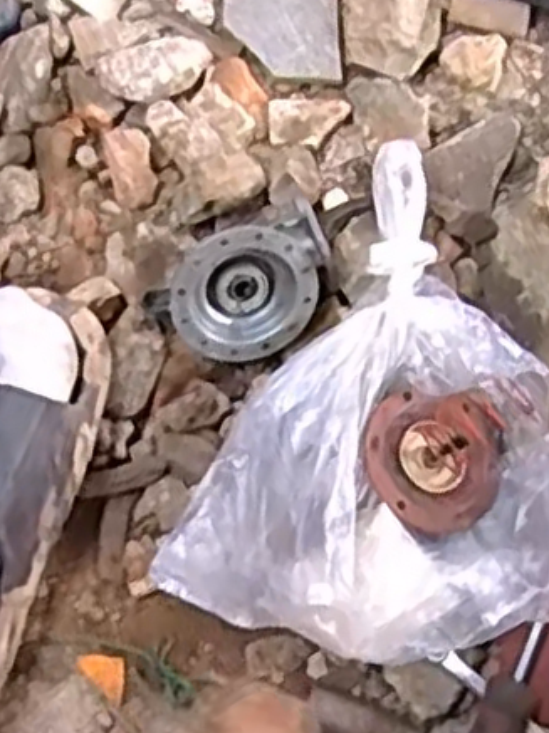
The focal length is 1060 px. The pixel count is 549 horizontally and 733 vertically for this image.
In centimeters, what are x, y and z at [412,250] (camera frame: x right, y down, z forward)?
(7.3, -6.2, 55.9)

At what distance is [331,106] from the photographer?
0.62 m

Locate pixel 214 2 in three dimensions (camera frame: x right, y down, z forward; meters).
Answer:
(-0.037, -0.223, 0.635)

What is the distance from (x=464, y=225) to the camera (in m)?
0.61

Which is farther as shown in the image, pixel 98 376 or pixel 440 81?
pixel 440 81

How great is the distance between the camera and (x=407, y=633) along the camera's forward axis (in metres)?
0.53

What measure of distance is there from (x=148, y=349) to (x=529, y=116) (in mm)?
265

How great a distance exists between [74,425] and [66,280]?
0.10 metres

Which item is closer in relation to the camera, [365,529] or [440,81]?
[365,529]

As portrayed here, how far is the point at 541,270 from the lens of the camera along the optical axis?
1.975 ft

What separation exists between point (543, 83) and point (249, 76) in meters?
0.18

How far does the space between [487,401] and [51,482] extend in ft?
0.76

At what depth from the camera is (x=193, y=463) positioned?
0.60 m

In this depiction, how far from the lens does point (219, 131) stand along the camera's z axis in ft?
2.03

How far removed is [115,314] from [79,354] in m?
0.06

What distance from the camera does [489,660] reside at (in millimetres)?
567

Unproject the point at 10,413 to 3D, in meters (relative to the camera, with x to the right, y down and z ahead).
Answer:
(-0.130, 0.023, 0.534)

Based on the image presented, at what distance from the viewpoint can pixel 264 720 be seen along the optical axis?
0.30 meters

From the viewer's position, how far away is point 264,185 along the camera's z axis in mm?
606

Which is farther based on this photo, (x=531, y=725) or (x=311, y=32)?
(x=311, y=32)

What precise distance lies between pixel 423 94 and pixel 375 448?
22.6 centimetres
